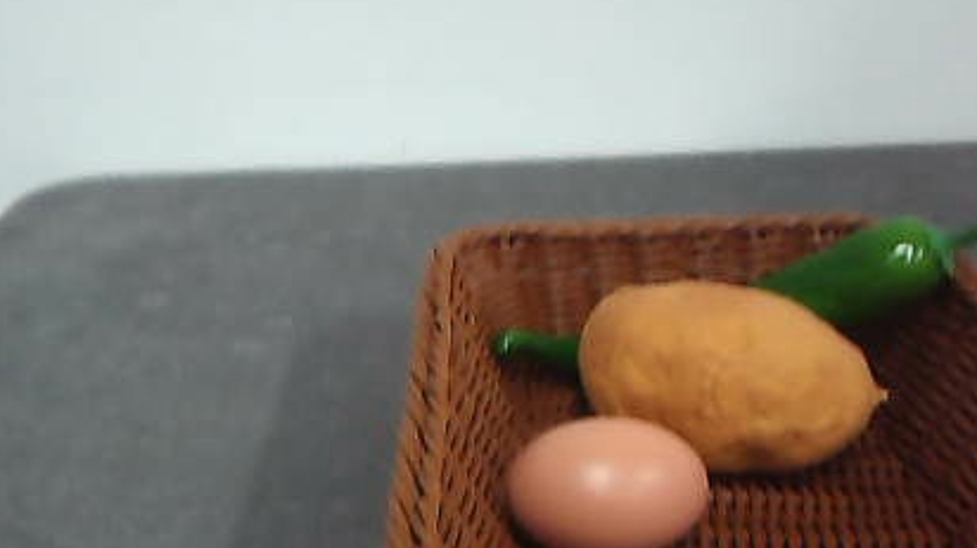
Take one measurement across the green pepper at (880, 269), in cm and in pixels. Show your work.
Physical size ~ 3.0 cm
Endpoints: (861, 228), (898, 306)
Size in the image = sqrt((898 - 861)**2 + (306 - 228)**2) = 86 px
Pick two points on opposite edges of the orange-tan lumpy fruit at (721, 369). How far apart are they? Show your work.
Physical size ~ 9.0 cm
Endpoints: (596, 307), (855, 436)
Size in the image = sqrt((855 - 596)**2 + (436 - 307)**2) = 289 px
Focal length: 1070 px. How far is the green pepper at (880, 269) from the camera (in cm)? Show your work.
Distance = focal length * physical size / size in the image = 1070 * 3.0 / 86 = 37.3 cm
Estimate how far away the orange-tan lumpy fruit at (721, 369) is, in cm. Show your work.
Distance = focal length * physical size / size in the image = 1070 * 9.0 / 289 = 33.3 cm
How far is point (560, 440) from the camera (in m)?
0.32
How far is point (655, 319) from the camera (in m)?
0.35
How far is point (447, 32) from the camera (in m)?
0.69
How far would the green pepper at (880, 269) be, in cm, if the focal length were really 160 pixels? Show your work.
Distance = focal length * physical size / size in the image = 160 * 3.0 / 86 = 5.6 cm
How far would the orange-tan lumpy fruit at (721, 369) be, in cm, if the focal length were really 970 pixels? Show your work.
Distance = focal length * physical size / size in the image = 970 * 9.0 / 289 = 30.2 cm
